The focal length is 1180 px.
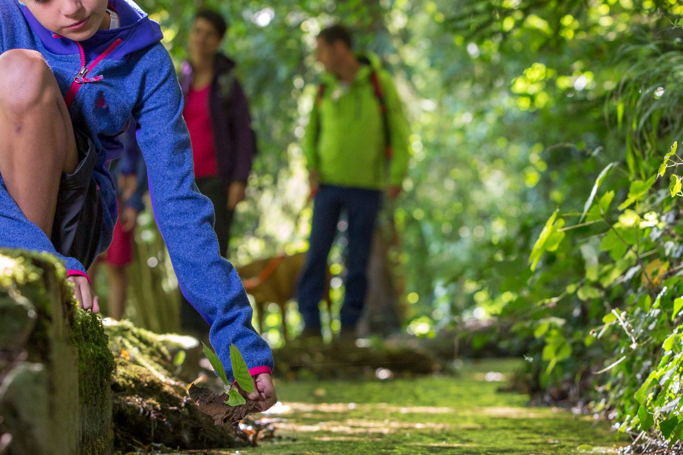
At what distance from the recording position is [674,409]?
299cm

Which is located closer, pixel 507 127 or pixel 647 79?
pixel 647 79

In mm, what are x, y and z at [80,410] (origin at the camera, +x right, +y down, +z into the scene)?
(-574, 403, 2664)

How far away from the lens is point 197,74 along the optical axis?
7559mm

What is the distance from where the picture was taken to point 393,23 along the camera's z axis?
14.4 m

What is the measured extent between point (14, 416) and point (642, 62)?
2.74 metres

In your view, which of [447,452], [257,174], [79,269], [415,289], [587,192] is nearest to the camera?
[79,269]

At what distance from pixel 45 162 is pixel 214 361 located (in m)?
0.68

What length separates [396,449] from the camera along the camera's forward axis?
3455 millimetres

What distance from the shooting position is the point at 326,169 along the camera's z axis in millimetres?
8196

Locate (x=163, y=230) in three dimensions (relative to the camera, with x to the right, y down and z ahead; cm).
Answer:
(-43, 1, 288)

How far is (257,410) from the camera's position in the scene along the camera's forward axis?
261cm

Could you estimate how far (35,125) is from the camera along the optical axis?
285 cm

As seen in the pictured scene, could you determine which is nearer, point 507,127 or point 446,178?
point 507,127

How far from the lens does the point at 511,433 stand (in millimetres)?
3900

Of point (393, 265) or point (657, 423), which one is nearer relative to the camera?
point (657, 423)

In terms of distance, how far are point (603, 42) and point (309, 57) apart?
22.2ft

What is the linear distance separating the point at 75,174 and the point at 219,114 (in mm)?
4441

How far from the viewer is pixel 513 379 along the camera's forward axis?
20.6ft

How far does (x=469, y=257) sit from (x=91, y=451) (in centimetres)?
1311

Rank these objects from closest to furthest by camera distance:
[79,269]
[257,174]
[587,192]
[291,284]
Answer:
[79,269] → [587,192] → [291,284] → [257,174]

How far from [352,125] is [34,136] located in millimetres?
5355

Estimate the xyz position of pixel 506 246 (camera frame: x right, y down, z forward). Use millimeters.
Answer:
(699, 80, 4971)
